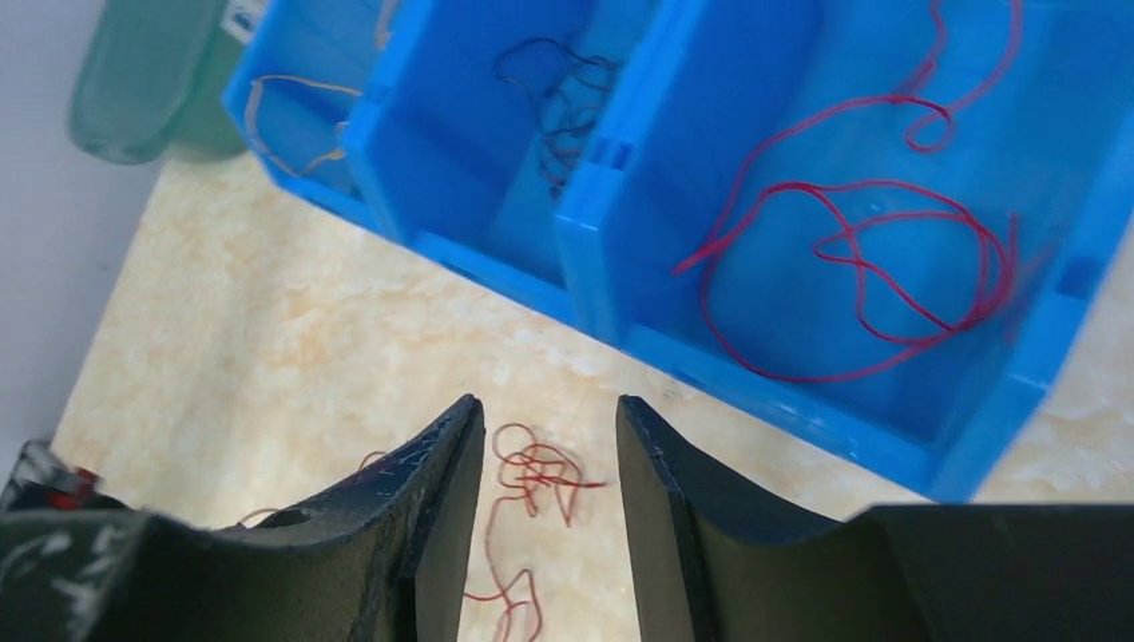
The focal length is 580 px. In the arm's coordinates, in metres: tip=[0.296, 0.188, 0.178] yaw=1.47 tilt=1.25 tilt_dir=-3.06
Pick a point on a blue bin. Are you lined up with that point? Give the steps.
Blue bin: pixel (761, 60)
Spot straight below the gripper: (715, 463)
Gap right in the picture ≈ 0.053 m
Gap up in the picture ≈ 0.175 m
Picture right, in the arm's axes = (cos(yaw), sin(yaw)) = (cos(1.47), sin(1.47)) = (0.101, 0.995)
Picture up, in the arm's axes = (-sin(yaw), cos(yaw)) = (-0.995, 0.101)
Move = gap right × picture right + gap up × picture up = 0.053 × (0.101, 0.995) + 0.175 × (-0.995, 0.101) = (-0.169, 0.070) m
New position = tip + move = (0.296, 0.188) + (-0.169, 0.070) = (0.127, 0.258) m
Distance to move = √((-0.169)² + 0.070²) = 0.183 m
Lined up (within 0.02 m)? 0.183 ≥ 0.02, so no
